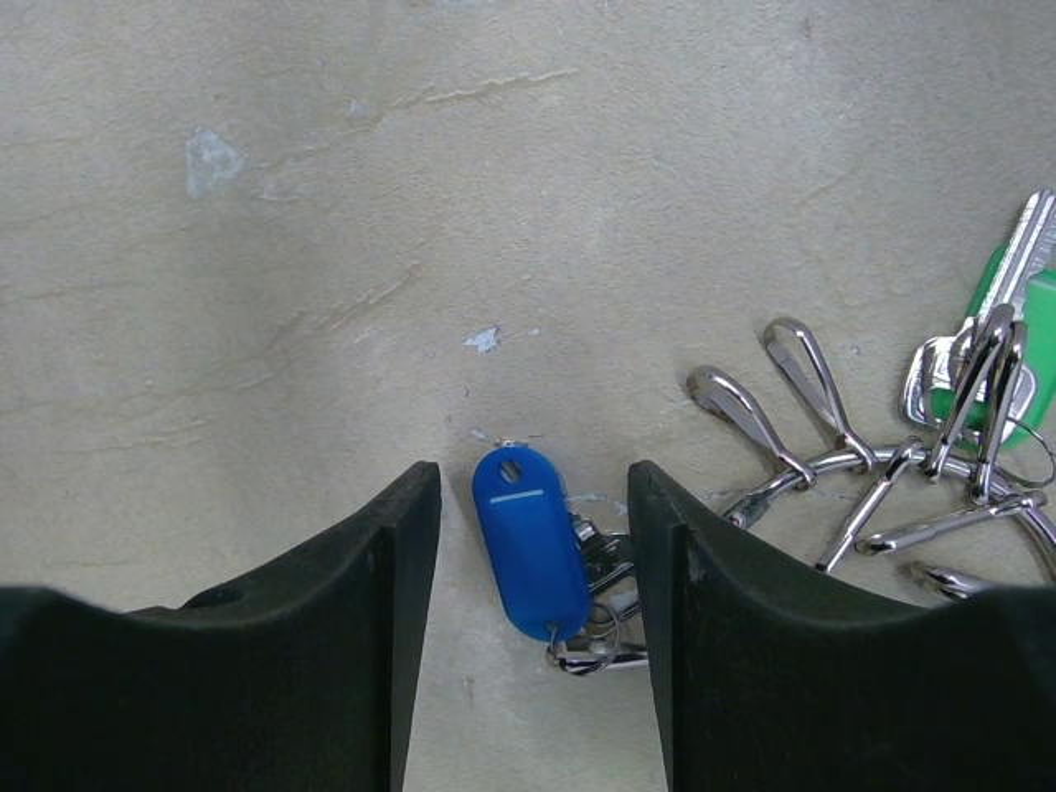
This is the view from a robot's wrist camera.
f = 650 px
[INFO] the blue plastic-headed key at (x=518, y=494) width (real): 0.020 m.
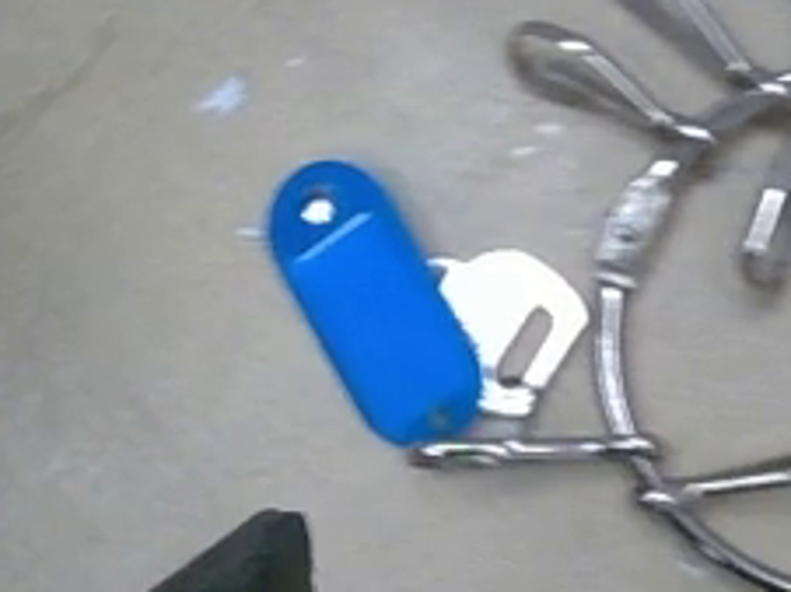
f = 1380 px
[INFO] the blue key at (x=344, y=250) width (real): 0.021 m.
